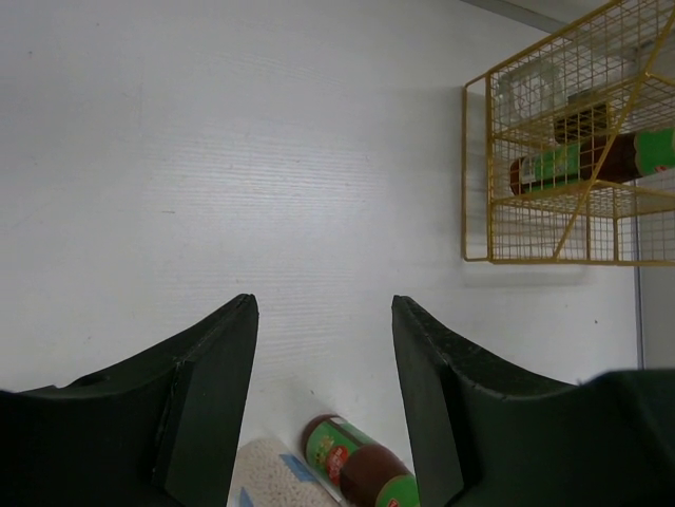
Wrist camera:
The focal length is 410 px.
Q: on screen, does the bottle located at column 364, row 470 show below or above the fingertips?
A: below
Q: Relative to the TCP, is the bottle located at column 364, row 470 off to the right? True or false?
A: true
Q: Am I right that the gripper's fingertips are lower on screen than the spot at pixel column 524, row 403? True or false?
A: false
